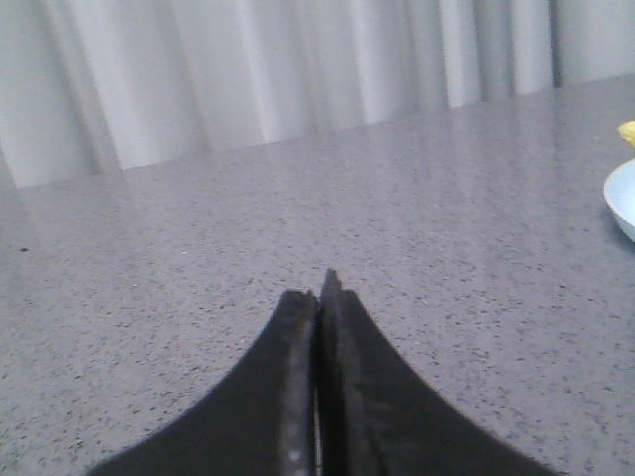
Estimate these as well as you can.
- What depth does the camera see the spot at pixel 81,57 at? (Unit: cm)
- 65.2 cm
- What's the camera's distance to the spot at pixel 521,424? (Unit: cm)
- 23.5 cm
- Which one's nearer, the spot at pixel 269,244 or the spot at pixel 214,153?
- the spot at pixel 269,244
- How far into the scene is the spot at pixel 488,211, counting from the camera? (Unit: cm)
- 41.9 cm
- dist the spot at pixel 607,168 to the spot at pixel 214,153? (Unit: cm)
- 44.4 cm
